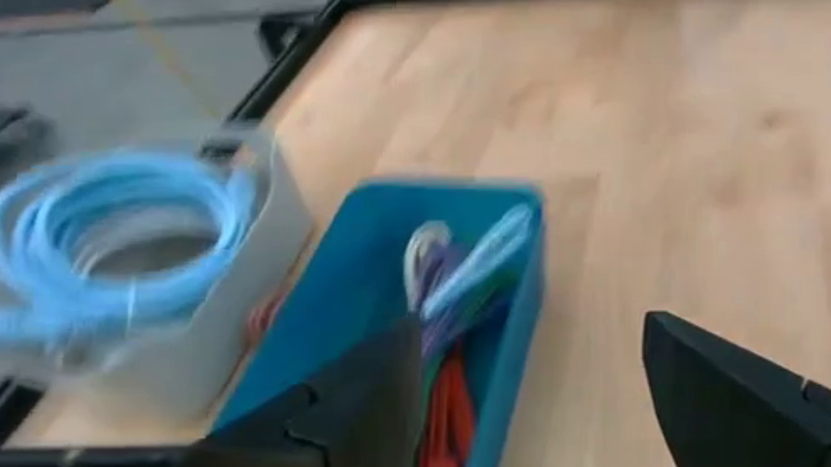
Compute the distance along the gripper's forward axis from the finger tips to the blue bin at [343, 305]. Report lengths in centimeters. 18.9 centimeters.
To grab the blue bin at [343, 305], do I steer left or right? Should be left.
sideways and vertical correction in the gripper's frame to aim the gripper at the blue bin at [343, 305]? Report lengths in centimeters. The gripper should go 9.1 centimeters left and 9.2 centimeters down.
